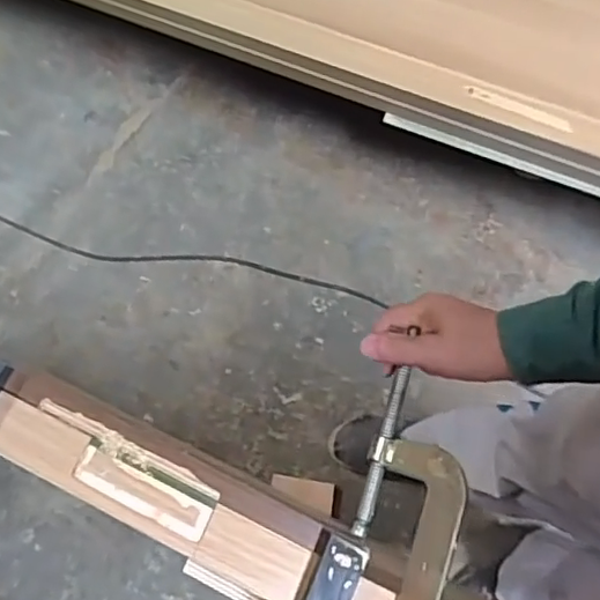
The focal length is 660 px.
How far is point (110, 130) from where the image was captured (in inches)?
54.37

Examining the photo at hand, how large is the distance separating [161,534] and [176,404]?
0.803 meters

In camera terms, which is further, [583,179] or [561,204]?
[561,204]

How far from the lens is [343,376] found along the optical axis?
128.8 centimetres

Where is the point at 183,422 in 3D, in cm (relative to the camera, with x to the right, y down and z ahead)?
(-21.9, 22.6, 124.8)

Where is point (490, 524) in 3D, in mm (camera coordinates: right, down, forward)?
(328, 385, 1233)

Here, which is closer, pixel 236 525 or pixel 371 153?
pixel 236 525

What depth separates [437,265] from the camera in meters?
1.368

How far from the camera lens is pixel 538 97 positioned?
1121 mm

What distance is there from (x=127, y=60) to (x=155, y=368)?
70.7 centimetres

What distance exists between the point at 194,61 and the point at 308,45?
1.372 ft

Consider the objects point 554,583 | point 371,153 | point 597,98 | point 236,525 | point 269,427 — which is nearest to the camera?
point 236,525

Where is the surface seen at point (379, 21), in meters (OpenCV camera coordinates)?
(0.143, -0.495, 1.142)

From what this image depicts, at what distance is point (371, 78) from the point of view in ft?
3.686

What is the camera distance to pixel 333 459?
4.079ft

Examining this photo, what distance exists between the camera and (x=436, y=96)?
1113mm

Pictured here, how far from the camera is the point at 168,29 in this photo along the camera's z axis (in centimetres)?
118.4

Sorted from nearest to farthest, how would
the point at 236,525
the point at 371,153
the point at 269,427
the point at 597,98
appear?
the point at 236,525, the point at 597,98, the point at 269,427, the point at 371,153

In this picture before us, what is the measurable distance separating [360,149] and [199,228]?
38.5 cm

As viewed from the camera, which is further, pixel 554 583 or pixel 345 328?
pixel 345 328

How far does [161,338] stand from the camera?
51.15 inches

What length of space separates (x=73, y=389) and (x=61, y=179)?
1.553 feet

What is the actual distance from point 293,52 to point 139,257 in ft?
1.718
